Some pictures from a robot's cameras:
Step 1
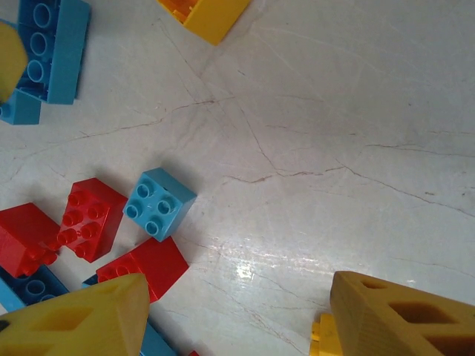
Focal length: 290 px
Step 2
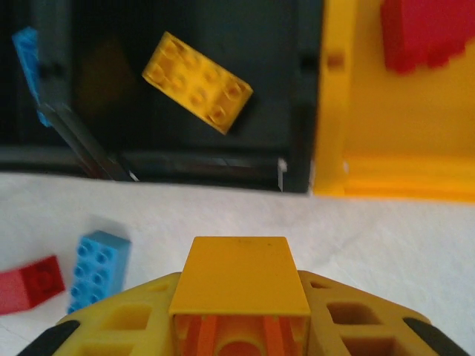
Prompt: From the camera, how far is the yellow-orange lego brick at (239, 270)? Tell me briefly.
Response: The camera is 77 mm from the yellow-orange lego brick at (239, 270).

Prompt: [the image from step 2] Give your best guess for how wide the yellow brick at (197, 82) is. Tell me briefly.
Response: About 32 mm.

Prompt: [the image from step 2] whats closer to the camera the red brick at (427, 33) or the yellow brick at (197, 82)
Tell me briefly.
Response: That's the red brick.

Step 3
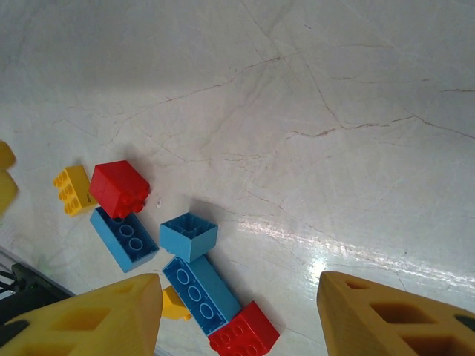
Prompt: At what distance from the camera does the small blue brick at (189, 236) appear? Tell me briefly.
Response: It's roughly 212 mm from the lens.

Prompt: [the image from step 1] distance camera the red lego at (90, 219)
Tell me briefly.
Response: 187 mm or so.

